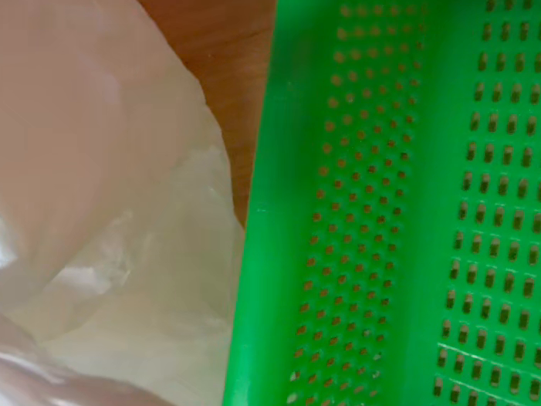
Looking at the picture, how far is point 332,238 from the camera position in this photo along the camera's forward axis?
0.627ft

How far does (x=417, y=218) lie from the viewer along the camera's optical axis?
0.788 feet

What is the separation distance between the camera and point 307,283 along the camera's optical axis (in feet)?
0.598

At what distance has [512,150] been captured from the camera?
23.2cm

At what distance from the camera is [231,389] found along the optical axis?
17.7 cm

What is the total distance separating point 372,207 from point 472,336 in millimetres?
68

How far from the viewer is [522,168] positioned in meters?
0.227

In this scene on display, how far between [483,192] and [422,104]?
0.043m

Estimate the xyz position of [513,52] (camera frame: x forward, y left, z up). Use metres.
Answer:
(0.228, -0.097, 0.059)

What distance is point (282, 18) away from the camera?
0.550 feet

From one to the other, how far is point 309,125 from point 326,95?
0.012 metres

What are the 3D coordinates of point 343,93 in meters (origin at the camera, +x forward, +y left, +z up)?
(0.185, -0.024, 0.036)

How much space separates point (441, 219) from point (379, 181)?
41mm

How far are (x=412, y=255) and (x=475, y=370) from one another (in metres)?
0.049

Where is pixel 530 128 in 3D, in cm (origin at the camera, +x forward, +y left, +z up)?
(23.0, -10.3, 3.0)

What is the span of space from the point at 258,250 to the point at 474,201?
109 mm

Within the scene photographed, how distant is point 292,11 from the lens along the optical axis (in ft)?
0.549

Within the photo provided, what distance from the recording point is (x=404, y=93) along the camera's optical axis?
0.729ft
